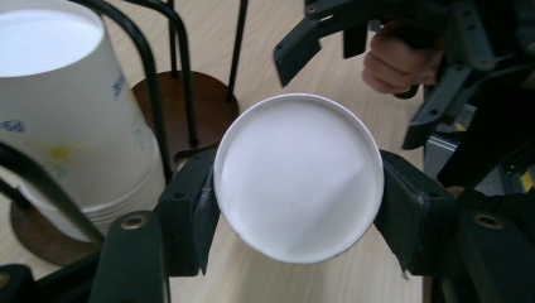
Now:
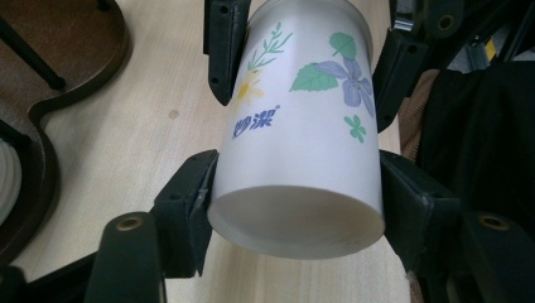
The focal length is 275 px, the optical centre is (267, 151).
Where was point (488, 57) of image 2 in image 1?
[525, 187]
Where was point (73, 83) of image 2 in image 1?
[203, 143]
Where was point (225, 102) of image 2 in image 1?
hidden
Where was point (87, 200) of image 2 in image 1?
hidden
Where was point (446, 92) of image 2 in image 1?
[467, 207]
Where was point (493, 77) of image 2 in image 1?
[509, 203]
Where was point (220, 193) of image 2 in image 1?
moved
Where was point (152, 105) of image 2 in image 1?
hidden
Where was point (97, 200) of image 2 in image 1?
hidden
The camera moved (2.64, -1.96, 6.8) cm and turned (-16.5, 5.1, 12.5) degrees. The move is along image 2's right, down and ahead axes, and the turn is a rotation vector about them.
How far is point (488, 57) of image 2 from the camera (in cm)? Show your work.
In image 1: (525, 187)
Lens distortion: small
With the camera's turn undone = (525, 187) rotated by (16.5, -5.1, -12.5) degrees = (483, 56)
Shift in x = 483 - 488 = -5 px, too small to triangulate
Estimated depth ≈ 118.8 cm
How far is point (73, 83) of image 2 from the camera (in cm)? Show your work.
In image 1: (203, 143)
Lens distortion: small
With the camera's turn undone = (203, 143) rotated by (16.5, -5.1, -12.5) degrees = (164, 78)
Shift in x = 164 - 73 = 91 px
Pixels from centre = 164 - 267 = -103 px
Depth = (focal length * move right - pixels from centre * move ahead) / shift = (275 * 2.64 - (-103) * 6.8) / 91 = (726 - (-700.4)) / 91 = 1426.4 / 91 = 15.7 cm
